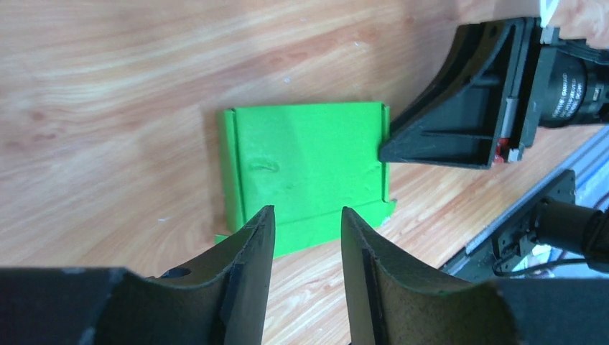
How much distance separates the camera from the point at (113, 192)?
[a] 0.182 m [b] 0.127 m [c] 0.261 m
a

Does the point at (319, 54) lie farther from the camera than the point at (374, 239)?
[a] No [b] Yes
b

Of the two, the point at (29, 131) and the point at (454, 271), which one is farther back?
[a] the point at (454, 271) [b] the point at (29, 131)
a

